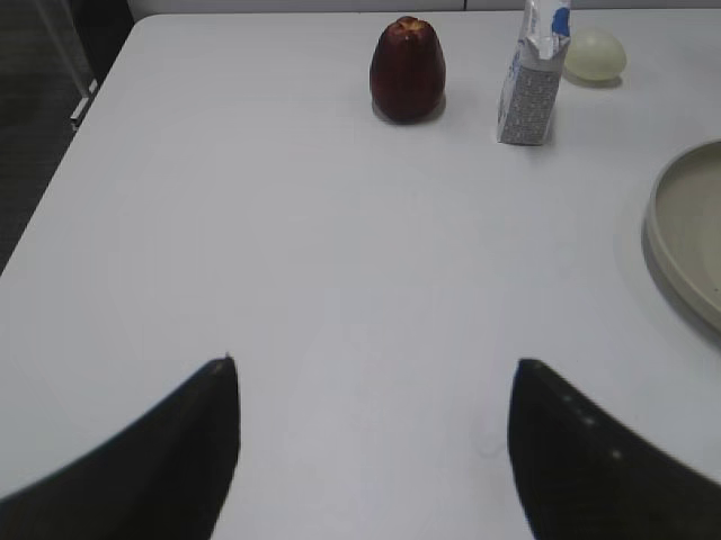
Query: Depth reading at the spot at (130, 296)? Answer in a sentence.
Result: Along the camera's viewing axis, the spot at (130, 296) is 39.1 cm out.
Query: distance between the spot at (463, 390) and the spot at (503, 309)? Answer in a sentence.
Result: The vector from the spot at (463, 390) to the spot at (503, 309) has a length of 6.9 cm.
Query: Camera-to-spot at (550, 53) range? Answer in a sentence.
Result: Looking through the camera, the spot at (550, 53) is about 41.9 cm away.
